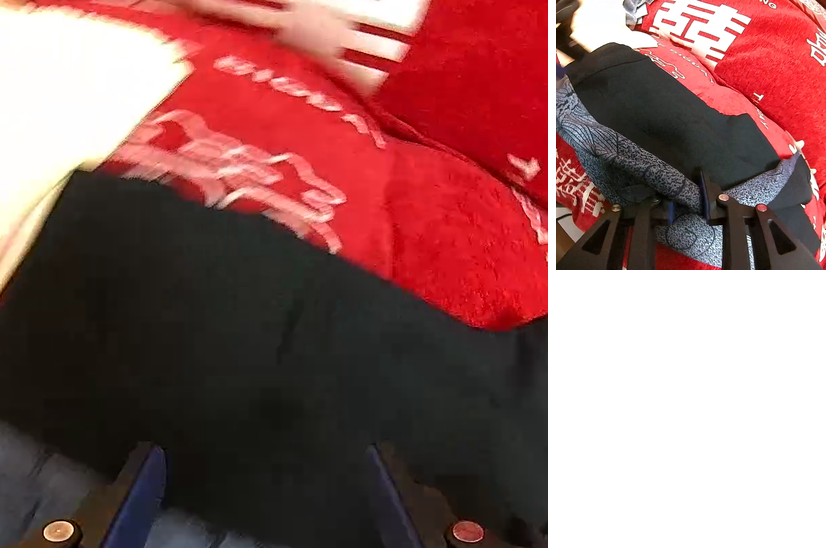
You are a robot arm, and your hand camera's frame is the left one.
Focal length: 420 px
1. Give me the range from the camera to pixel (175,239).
17.8 cm
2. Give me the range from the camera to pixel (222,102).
30.3 cm
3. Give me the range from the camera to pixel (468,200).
38.6 cm
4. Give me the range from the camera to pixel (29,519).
11.5 cm
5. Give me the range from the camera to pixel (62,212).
16.9 cm
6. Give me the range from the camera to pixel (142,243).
17.3 cm
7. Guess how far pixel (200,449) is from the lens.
14.6 cm
